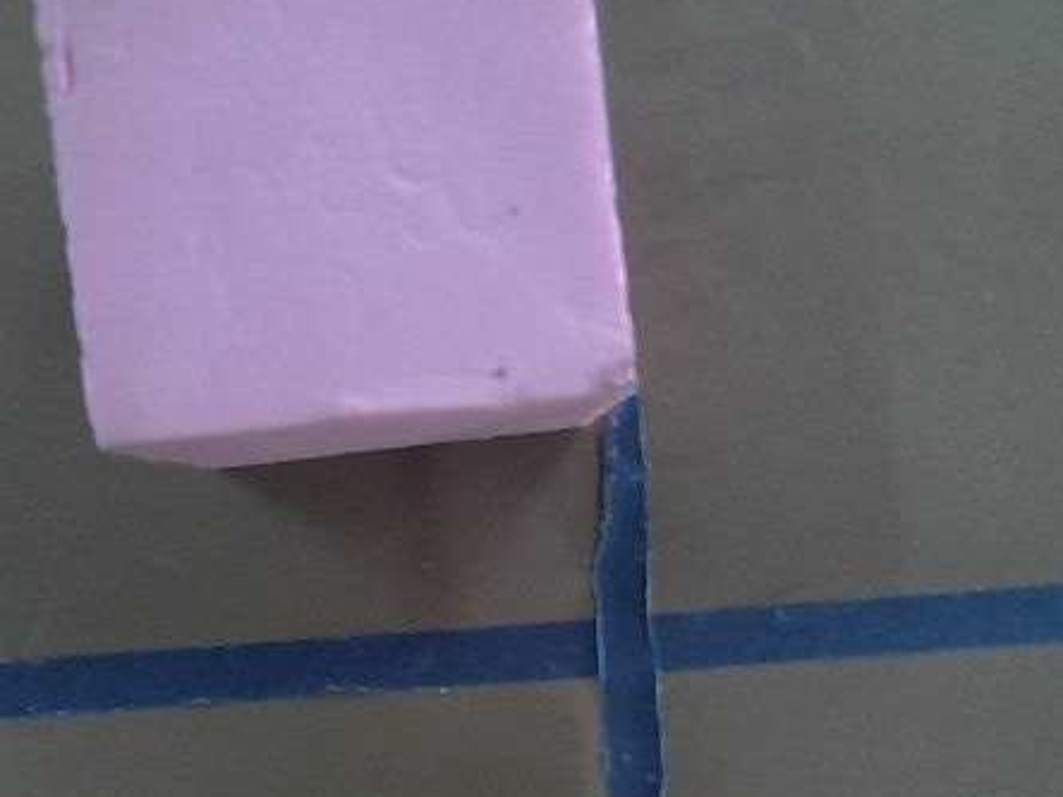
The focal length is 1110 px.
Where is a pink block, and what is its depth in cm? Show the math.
Pixel: (341, 195)
Edges: (68, 233), (611, 172)
Size in pixels = √((611 - 68)² + (233 - 172)²) = 546 px
Physical size ≈ 6.2 cm
Depth = focal length × physical size / size in pixels = 1110 × 6.2 / 546 = 12.6 cm
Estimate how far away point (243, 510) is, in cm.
18.5
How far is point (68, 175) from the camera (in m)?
0.13
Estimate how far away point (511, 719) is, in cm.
18.6
